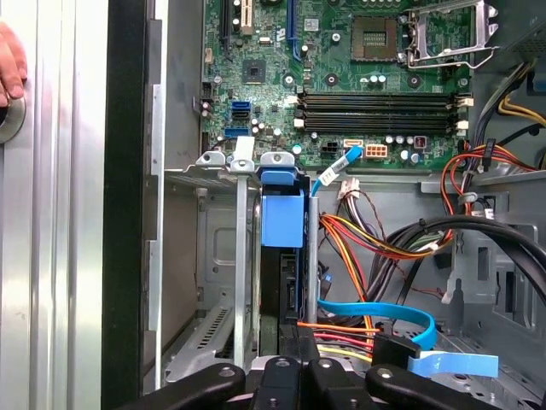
> Guess how far the disk located at x=282, y=217 is from the lens. (in centimetres) Just the number.
17.3
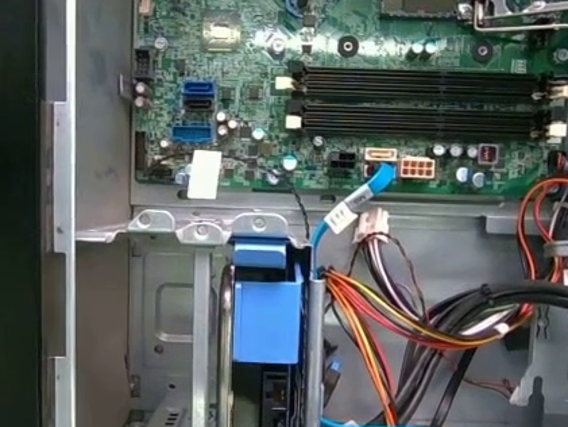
> Guess how far the point at x=466, y=206 is from the lens. (in centimetres) Just the number.
32.1
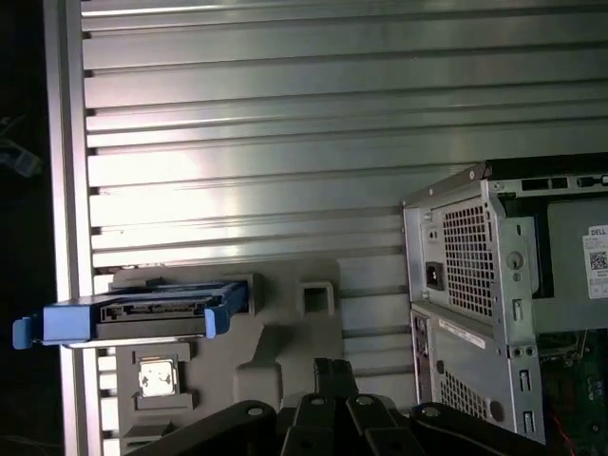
> Guess how far the grey fixture located at x=285, y=332 is from the lens. (in centimetres) Just the number.
36.2
